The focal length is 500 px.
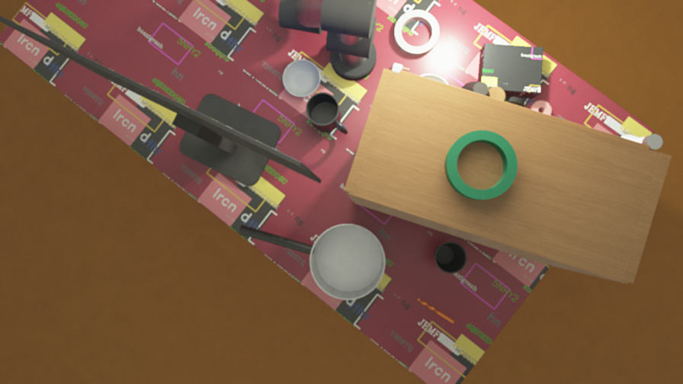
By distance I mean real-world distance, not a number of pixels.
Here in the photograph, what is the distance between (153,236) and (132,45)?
0.839m

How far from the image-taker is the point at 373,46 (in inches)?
47.20

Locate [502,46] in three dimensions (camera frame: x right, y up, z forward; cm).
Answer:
(37.9, 34.3, 116.6)

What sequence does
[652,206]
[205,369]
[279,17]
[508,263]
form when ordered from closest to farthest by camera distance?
[652,206]
[279,17]
[508,263]
[205,369]

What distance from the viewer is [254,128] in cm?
122.7

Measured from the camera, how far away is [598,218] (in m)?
0.761

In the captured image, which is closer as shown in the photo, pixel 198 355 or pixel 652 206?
pixel 652 206

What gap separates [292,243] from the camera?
111.3 cm

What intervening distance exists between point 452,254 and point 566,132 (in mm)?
491

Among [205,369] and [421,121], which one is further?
[205,369]

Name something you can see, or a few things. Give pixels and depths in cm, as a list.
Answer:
- cup (450, 257): 119.0 cm
- box (511, 68): 116.1 cm

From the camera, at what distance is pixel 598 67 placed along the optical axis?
1.830 metres

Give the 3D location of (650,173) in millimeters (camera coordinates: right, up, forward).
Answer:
(475, 29, 761)

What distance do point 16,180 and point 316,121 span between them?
1393mm

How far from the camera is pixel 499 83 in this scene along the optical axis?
1161 millimetres

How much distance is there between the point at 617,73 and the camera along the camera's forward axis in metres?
1.826

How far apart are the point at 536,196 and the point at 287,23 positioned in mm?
675

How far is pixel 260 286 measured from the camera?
6.064 ft
